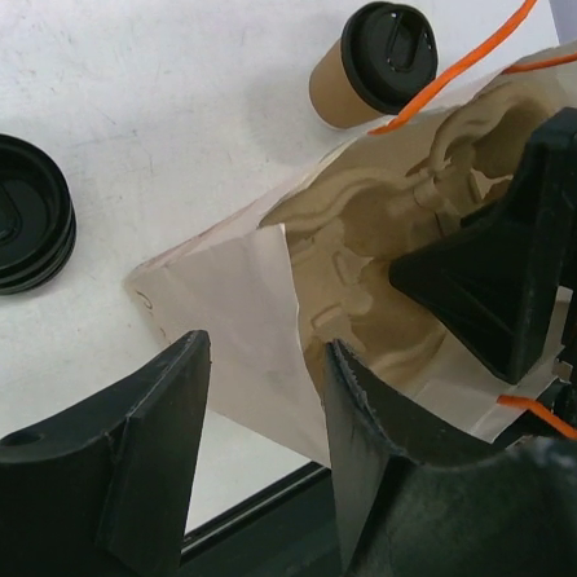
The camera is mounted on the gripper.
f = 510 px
How far apart sideways are the gripper tips and the paper bag near (234,308), and in what direction?
Answer:
1.4 cm left
From the jaws, how far left or right is the takeout coffee near (375,62)?
(A) 7.1 cm left
(B) 7.1 cm right
Answer:
B
How far does the camera sit from the paper bag near (234,308)?
(A) 12.4 cm
(B) 20.4 cm
Answer:
B
How much farther forward along the tool axis is the takeout coffee near (375,62) than the fingertips?
(A) 16.3 cm
(B) 51.5 cm
(C) 29.0 cm
Answer:
C
